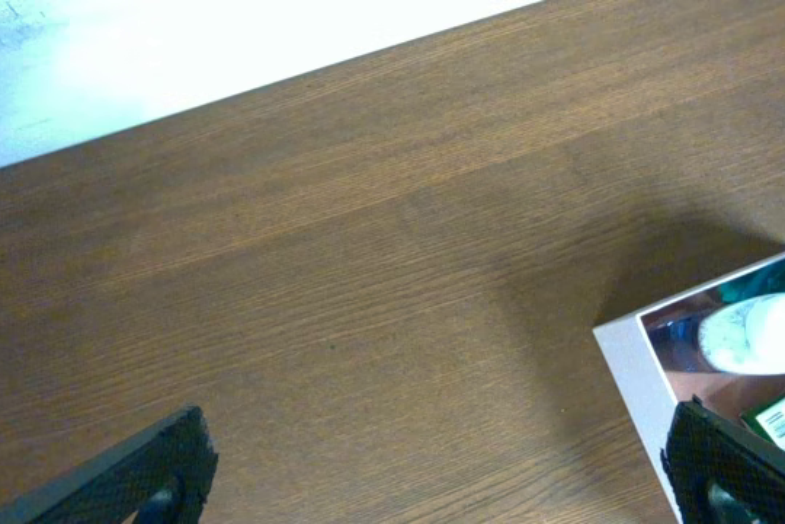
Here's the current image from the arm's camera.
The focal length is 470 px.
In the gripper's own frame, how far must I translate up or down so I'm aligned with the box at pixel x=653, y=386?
13.4 centimetres down
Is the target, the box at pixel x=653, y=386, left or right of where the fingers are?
right
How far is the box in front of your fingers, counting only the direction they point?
16.8 centimetres
